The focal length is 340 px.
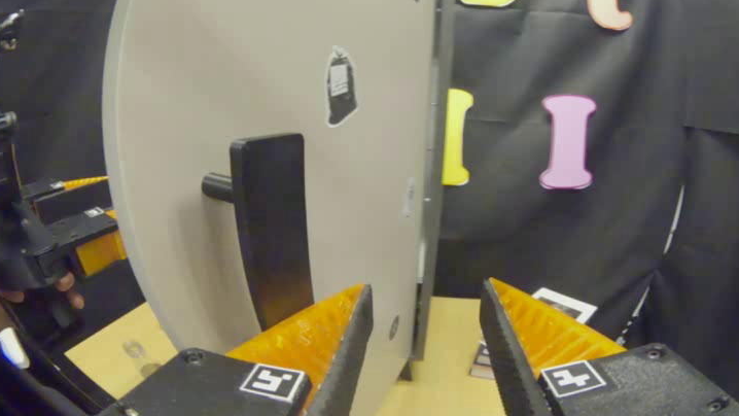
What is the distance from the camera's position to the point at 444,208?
0.91 m

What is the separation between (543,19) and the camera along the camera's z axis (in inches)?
28.84

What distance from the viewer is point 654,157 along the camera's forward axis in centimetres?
75.1

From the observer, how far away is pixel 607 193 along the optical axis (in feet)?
2.68

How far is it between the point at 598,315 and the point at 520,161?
0.72 m

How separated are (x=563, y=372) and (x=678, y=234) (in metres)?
1.16

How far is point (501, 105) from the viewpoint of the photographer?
831 millimetres

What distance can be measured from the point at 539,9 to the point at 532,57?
0.615 feet

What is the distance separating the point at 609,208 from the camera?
0.83 m

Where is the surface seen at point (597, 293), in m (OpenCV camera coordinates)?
(0.746, 0.368, 0.903)

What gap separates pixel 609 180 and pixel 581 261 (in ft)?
0.98

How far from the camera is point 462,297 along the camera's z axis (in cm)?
97.1

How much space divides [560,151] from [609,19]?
540 mm

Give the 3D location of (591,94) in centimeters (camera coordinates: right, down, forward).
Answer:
(64.7, -36.1, 76.1)

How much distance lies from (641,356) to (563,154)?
922mm

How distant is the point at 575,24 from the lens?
2.334ft

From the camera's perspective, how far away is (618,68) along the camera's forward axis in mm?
711

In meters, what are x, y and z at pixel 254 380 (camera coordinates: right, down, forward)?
(-0.032, 0.053, 0.074)
